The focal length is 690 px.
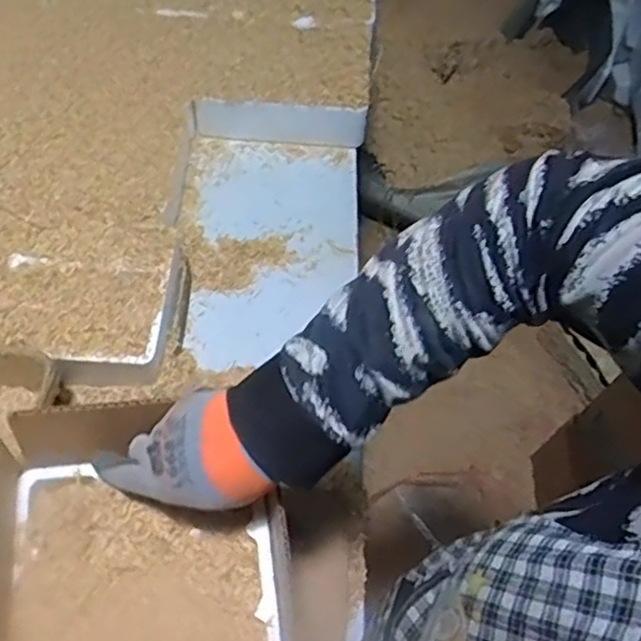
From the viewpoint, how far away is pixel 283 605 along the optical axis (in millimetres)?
508

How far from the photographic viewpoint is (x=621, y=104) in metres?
2.170

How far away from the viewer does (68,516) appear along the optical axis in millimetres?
504

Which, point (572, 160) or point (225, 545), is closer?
point (572, 160)

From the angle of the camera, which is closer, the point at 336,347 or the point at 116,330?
the point at 336,347

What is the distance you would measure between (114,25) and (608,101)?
1.684 metres

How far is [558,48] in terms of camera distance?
2.052m

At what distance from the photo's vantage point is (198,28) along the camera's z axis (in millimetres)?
1007

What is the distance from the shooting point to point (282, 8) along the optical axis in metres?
1.048

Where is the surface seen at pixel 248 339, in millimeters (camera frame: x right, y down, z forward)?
(-88, 23, 835)

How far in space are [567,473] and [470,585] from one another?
3.328ft

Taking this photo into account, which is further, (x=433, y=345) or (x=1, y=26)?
(x=1, y=26)

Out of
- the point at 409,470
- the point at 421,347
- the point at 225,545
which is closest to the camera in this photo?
the point at 421,347

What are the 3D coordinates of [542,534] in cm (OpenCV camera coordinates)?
(11.7, 11.3, 36.2)

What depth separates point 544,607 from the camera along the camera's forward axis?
0.326 meters

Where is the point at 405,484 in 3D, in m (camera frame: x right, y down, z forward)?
(0.191, 0.371, 1.553)

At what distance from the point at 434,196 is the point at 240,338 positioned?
946 millimetres

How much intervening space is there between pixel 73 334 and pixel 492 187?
0.500 m

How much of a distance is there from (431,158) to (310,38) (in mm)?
721

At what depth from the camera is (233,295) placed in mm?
868

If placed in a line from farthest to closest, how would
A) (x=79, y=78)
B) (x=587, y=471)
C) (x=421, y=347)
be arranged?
(x=587, y=471) → (x=79, y=78) → (x=421, y=347)

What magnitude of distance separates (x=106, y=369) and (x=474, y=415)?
1.058 metres

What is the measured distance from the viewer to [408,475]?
61.04 inches
